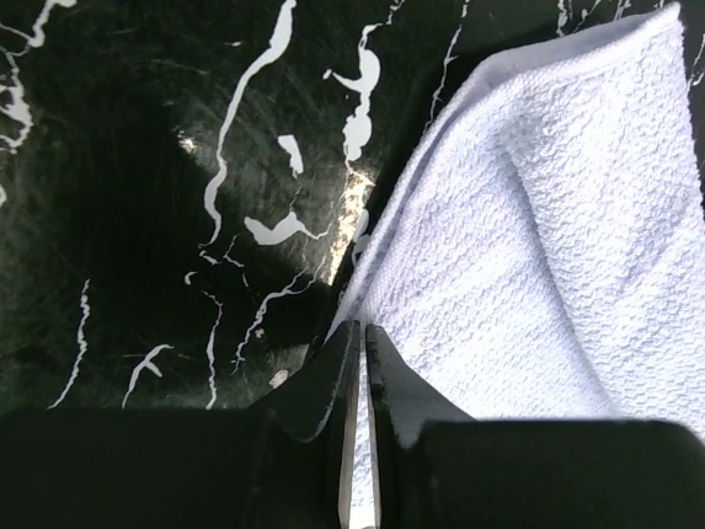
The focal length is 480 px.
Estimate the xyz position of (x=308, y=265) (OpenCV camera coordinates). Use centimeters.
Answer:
(-1.3, 0.0, 13.9)

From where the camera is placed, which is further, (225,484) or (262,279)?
(262,279)

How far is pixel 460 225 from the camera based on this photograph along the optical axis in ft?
0.500

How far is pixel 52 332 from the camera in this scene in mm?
112

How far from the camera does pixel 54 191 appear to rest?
103 millimetres

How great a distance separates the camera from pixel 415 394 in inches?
3.46

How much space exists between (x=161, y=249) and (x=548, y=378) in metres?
0.164

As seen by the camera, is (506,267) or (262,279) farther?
(506,267)

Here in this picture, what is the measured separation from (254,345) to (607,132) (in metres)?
0.126

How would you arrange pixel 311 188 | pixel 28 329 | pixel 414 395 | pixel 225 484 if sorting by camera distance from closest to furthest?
pixel 225 484, pixel 414 395, pixel 28 329, pixel 311 188

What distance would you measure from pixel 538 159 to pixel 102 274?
0.404 ft

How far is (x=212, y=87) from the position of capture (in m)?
0.111

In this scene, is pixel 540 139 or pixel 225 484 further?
pixel 540 139

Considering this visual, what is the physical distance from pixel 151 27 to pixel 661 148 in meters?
0.157

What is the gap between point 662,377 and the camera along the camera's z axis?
0.623 feet

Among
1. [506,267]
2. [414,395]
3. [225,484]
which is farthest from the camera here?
[506,267]

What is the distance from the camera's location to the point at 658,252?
6.68 inches

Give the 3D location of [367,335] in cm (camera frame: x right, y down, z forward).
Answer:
(0.4, 1.9, 13.1)

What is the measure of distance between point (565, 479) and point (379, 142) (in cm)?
11.7

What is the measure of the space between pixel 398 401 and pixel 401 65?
92 mm

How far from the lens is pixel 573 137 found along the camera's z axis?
141mm

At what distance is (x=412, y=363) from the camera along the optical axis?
0.162 metres

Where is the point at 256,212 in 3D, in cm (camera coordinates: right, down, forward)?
(-2.5, -1.4, 12.6)
